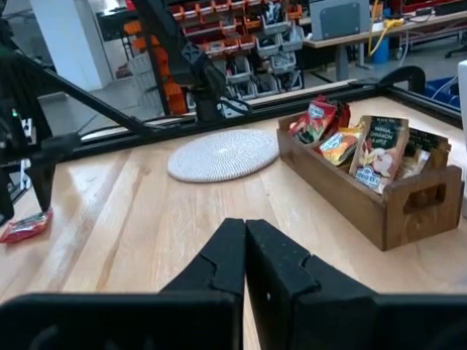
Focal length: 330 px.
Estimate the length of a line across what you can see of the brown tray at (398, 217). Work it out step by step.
Real size ≈ 21.7 cm
Edge pixels: (288, 166), (458, 220)
Size in the image = √((458 − 288)² + (220 − 166)²) = 178 px
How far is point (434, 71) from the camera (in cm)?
311.4
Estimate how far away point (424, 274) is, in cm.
26.7
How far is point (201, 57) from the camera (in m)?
0.631
